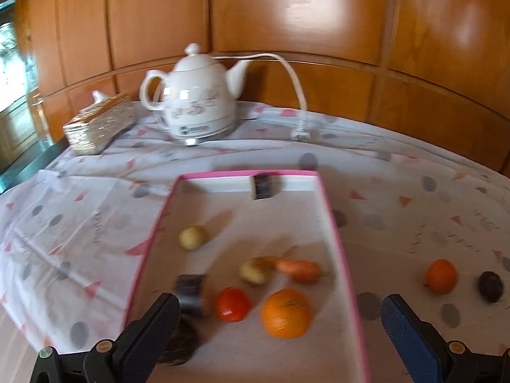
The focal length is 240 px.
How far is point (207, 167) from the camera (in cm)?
35.4
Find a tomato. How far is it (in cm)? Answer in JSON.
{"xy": [233, 304], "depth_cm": 18.4}
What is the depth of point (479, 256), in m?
0.27
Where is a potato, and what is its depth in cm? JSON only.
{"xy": [256, 271], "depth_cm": 20.8}
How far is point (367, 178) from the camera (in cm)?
36.7
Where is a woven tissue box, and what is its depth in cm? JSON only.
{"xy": [100, 127], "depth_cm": 41.4}
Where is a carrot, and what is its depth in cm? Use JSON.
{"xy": [299, 270], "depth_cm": 21.7}
